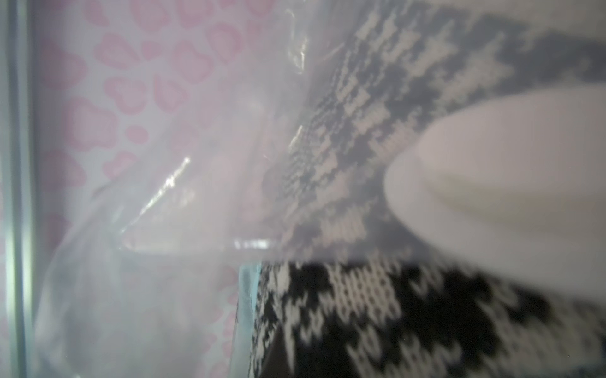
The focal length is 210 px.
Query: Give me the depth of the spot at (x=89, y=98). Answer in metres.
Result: 0.374 metres
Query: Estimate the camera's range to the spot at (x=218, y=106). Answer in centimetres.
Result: 46.8 centimetres
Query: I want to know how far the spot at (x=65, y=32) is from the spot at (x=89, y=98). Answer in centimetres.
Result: 9.3 centimetres
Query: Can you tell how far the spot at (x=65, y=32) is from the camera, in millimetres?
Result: 344 millimetres
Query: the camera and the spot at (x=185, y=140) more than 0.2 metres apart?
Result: yes
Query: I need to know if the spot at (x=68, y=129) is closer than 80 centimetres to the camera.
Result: yes
